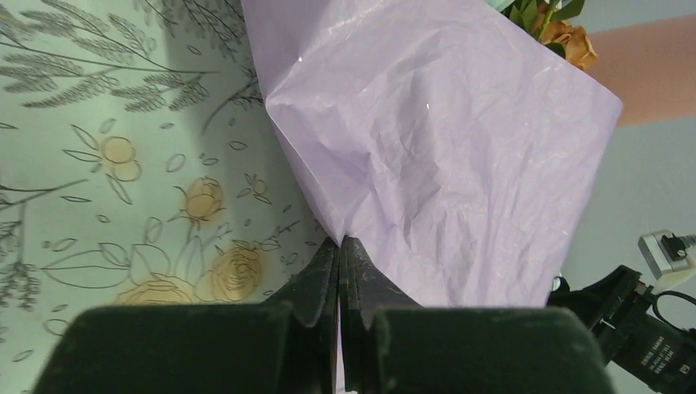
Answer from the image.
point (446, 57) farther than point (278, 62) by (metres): 0.04
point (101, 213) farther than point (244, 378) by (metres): 0.10
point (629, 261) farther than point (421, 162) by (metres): 0.46
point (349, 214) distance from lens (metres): 0.15
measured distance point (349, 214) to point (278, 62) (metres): 0.06
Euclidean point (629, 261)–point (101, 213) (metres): 0.79
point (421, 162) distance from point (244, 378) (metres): 0.16
